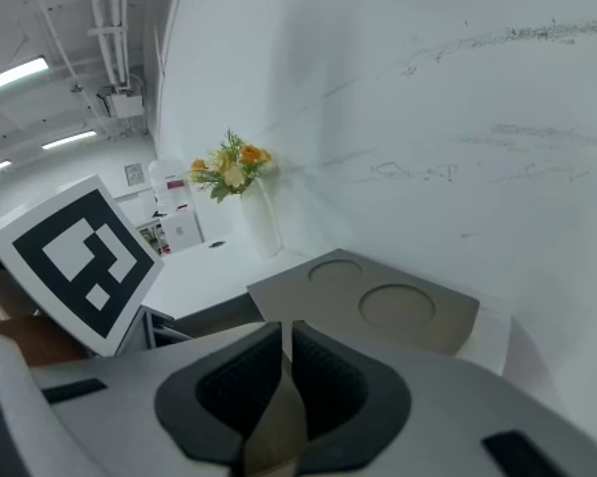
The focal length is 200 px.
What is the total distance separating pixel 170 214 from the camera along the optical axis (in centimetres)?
149.8

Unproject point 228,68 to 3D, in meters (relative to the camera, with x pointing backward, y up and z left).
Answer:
(-0.459, 0.504, 0.204)

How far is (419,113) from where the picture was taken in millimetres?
190

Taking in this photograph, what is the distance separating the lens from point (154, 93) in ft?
6.378

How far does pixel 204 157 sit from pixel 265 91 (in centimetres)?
65.9

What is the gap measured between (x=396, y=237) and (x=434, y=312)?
12.7 cm

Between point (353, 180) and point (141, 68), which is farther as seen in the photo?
point (141, 68)

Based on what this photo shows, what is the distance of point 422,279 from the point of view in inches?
8.79

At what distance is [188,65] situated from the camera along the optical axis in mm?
724

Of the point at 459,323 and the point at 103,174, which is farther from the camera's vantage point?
the point at 103,174

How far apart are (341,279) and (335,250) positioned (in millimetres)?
97

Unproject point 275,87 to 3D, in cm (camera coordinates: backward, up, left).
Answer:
(-34.9, 31.3, 4.4)

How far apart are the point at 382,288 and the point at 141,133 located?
629.2cm

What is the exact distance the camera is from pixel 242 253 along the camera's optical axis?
1.926 ft

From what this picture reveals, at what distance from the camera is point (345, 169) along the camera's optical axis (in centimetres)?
30.6

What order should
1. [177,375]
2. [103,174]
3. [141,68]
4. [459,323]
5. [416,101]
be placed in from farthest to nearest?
[103,174], [141,68], [416,101], [459,323], [177,375]

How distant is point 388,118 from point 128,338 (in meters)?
0.313

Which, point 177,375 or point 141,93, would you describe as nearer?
point 177,375

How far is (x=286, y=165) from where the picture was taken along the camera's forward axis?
418mm

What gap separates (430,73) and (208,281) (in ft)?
1.778

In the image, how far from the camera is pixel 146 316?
0.080 metres

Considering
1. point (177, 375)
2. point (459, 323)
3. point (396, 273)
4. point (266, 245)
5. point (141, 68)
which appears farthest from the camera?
point (141, 68)

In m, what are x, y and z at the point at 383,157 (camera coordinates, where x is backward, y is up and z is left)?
(-0.248, 0.108, -0.116)
